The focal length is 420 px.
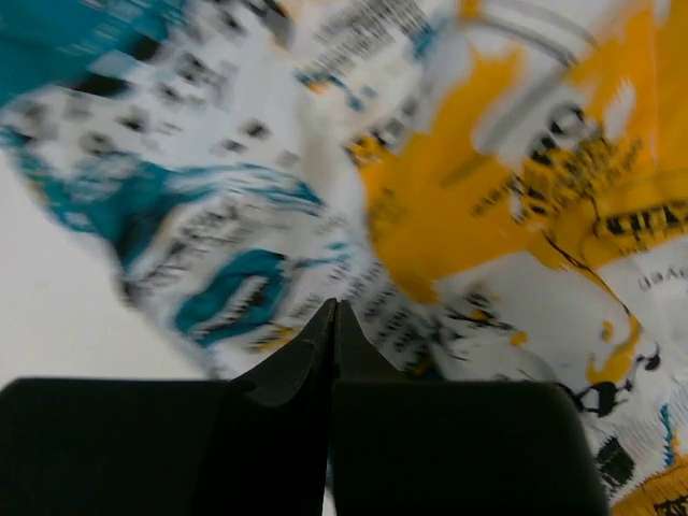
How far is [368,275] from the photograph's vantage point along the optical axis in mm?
169

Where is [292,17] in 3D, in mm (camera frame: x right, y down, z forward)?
(-20, -80, 140)

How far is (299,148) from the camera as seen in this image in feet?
0.518

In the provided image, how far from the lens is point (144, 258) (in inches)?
6.87

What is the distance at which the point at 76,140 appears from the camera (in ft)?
0.540

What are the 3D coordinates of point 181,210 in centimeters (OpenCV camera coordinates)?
(-6.9, -1.8, 16.7)

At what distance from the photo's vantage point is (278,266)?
17.2cm

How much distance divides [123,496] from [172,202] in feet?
0.506

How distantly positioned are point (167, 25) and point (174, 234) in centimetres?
7.7

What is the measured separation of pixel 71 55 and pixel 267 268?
10.6 centimetres

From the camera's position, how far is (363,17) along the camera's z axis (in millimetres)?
137

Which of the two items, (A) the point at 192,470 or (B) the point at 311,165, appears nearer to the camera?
(A) the point at 192,470

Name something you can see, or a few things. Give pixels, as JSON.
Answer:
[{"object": "blurred shorts", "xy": [516, 194]}]

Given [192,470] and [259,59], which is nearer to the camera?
[192,470]

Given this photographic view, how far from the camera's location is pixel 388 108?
5.90 inches

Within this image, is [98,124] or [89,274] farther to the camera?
[89,274]

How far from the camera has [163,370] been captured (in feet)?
0.665

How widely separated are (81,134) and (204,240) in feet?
0.207
